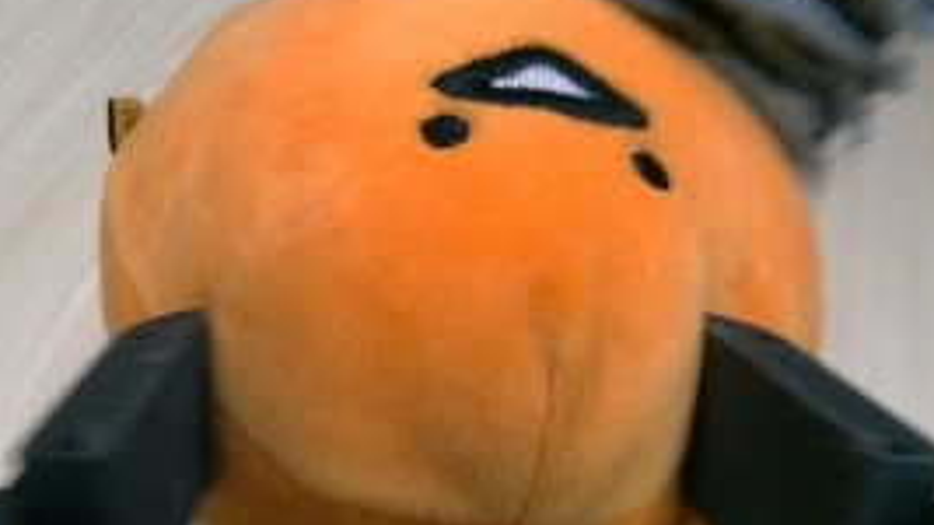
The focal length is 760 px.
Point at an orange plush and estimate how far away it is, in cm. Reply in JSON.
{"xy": [453, 190], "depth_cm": 8.4}
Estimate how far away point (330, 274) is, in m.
0.081
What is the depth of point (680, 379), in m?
0.085
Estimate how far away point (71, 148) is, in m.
0.240
